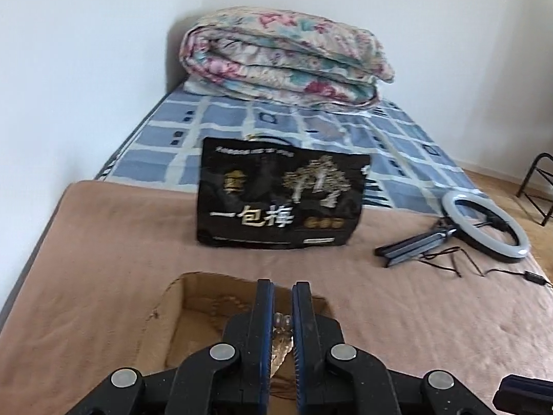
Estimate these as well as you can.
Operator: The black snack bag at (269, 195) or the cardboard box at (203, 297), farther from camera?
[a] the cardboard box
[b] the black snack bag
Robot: [b]
